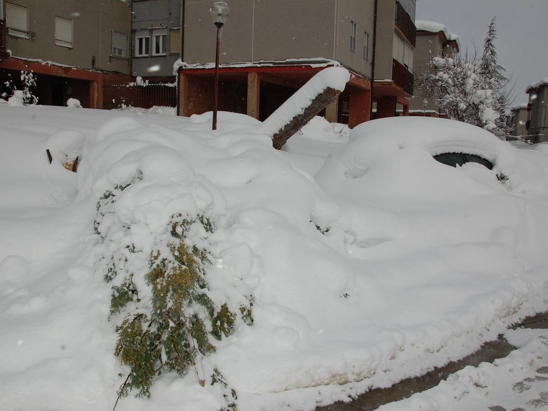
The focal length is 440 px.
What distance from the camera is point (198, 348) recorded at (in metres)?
2.99

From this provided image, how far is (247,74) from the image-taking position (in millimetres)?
15339

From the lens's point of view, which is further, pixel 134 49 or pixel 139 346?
pixel 134 49

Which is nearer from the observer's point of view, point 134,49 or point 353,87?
point 353,87

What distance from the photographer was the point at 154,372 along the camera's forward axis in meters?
2.83

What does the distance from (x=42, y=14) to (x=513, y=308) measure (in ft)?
67.2

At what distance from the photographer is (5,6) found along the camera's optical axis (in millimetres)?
17193

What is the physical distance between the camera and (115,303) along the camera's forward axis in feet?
10.3

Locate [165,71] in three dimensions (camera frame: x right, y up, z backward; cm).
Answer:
(-519, 642, -2119)

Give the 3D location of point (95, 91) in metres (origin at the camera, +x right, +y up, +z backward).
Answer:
(-8.10, 5.16, -19.98)

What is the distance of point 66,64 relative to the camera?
19157mm

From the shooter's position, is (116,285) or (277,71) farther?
(277,71)

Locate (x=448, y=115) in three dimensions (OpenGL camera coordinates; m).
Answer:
(7.53, 3.87, -18.96)

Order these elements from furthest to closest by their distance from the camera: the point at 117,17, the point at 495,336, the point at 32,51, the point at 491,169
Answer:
the point at 117,17, the point at 32,51, the point at 491,169, the point at 495,336

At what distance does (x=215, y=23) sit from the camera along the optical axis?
8.61 metres

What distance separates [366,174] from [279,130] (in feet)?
5.28

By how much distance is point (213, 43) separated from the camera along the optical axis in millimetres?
15460

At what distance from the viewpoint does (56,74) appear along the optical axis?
18.6 metres

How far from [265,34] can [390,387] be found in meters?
13.6

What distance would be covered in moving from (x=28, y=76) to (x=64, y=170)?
1460cm

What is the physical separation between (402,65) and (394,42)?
43.4 inches

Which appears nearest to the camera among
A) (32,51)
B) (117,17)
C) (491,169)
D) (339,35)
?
(491,169)

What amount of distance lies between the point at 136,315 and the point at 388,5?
1860 cm
